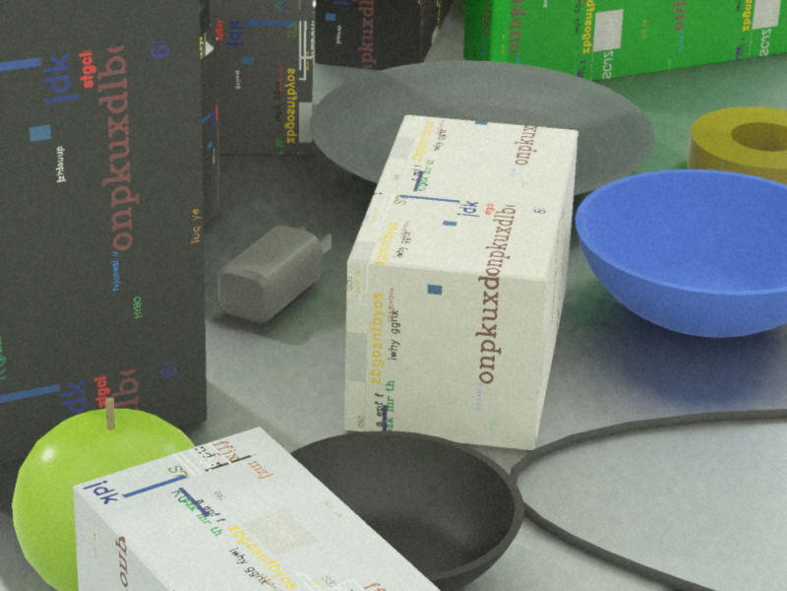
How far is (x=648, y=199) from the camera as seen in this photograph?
88.2cm

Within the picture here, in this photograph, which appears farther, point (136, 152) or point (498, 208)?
point (498, 208)

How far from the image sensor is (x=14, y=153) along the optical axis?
688 mm

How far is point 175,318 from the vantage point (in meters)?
0.743

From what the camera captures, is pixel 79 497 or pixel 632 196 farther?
pixel 632 196

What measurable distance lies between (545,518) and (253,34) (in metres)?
0.315

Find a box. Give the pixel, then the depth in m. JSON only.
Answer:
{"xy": [460, 282], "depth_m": 0.729}

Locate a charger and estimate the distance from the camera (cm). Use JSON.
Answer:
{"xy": [272, 273], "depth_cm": 82.6}

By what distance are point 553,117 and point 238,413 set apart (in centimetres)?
28.6

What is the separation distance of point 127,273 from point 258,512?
16.4cm

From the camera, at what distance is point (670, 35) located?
3.491 feet

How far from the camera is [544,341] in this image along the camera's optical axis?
29.51 inches

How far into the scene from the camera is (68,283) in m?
0.719

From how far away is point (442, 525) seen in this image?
706mm

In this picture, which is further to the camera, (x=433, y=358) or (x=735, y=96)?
(x=735, y=96)

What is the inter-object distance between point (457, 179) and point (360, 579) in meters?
0.260

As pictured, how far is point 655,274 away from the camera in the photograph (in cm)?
87.0

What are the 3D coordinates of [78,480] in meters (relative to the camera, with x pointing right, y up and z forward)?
(-0.096, -0.056, 0.641)

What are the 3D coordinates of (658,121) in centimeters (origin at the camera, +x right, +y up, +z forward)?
(12.8, 8.4, 101.7)
